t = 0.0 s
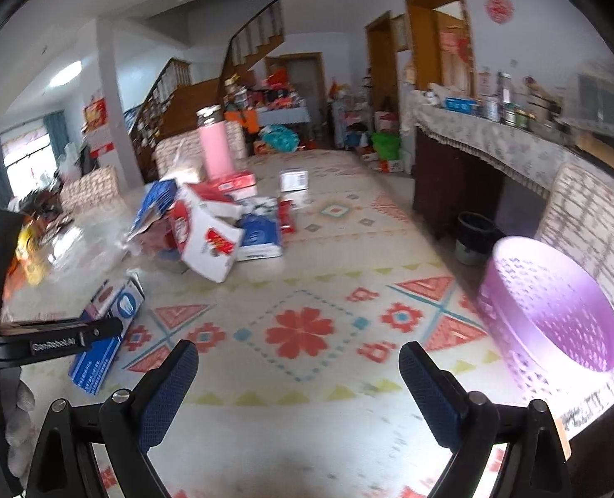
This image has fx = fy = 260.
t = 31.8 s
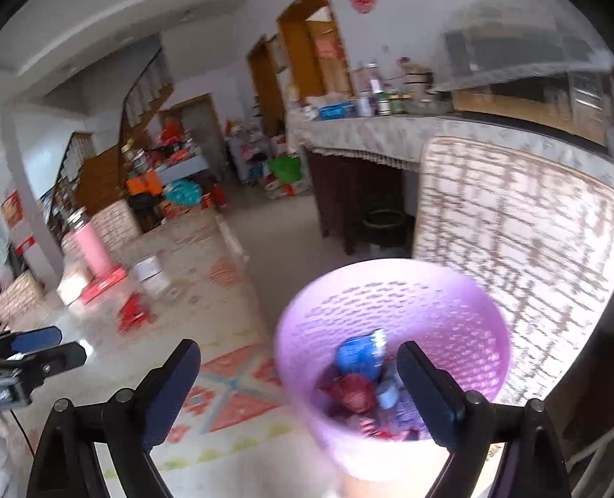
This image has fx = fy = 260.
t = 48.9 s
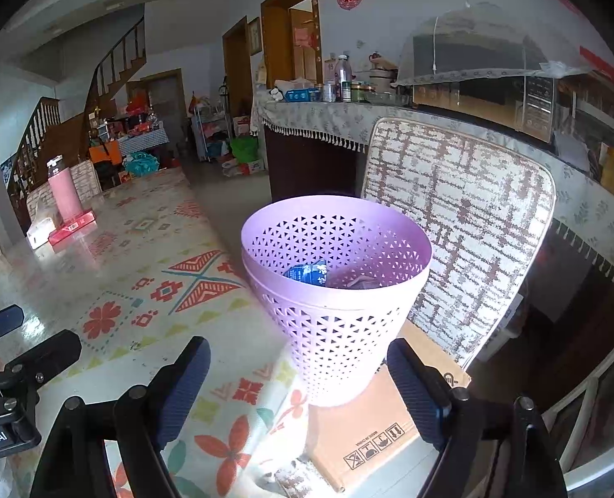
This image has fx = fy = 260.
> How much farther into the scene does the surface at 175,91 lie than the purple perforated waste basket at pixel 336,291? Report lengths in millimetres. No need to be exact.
The surface at 175,91 is farther from the camera than the purple perforated waste basket at pixel 336,291 by 3553 mm.
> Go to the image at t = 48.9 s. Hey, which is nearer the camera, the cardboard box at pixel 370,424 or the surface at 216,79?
Weighing the cardboard box at pixel 370,424 against the surface at 216,79 for camera distance, the nearer is the cardboard box at pixel 370,424.
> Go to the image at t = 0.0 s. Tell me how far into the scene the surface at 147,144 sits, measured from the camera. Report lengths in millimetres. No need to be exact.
The distance between the camera and the surface at 147,144 comes out to 3077 mm.
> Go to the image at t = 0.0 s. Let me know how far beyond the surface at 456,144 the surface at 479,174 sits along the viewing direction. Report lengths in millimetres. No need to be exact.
Along the optical axis, the surface at 479,174 is offset behind the surface at 456,144 by 185 mm.
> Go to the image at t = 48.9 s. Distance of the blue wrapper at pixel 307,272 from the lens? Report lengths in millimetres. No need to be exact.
The picture puts the blue wrapper at pixel 307,272 at a depth of 396 mm.
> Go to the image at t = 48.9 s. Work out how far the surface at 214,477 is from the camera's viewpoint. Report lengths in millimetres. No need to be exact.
Measured from the camera, the surface at 214,477 is 97 mm away.
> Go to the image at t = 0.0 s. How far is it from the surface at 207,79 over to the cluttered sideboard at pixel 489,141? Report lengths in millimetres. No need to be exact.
The surface at 207,79 and the cluttered sideboard at pixel 489,141 are 5016 mm apart.
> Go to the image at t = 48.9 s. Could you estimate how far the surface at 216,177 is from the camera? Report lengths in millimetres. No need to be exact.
Relative to the camera, the surface at 216,177 sits at a depth of 3034 mm.
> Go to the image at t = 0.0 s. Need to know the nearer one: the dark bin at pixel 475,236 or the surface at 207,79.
Comparing the dark bin at pixel 475,236 and the surface at 207,79, the smaller distance from the camera belongs to the dark bin at pixel 475,236.
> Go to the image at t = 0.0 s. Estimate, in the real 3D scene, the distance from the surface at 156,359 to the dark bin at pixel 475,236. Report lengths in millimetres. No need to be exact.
The surface at 156,359 and the dark bin at pixel 475,236 are 1503 mm apart.
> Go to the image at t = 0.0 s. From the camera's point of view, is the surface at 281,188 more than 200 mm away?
yep
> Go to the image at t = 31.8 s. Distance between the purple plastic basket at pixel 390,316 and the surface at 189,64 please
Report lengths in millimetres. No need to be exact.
Taking depth into account, the purple plastic basket at pixel 390,316 and the surface at 189,64 are 5460 mm apart.
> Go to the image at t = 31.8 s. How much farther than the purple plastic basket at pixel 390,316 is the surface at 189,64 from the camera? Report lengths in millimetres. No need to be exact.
The depth gap between the purple plastic basket at pixel 390,316 and the farther surface at 189,64 is 3258 mm.
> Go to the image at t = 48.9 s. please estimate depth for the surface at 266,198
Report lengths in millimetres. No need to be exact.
From the look of it, the surface at 266,198 is 2350 mm from the camera.
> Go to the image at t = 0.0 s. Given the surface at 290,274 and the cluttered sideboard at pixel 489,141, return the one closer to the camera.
Of the surface at 290,274 and the cluttered sideboard at pixel 489,141, the lower depth value goes to the surface at 290,274.
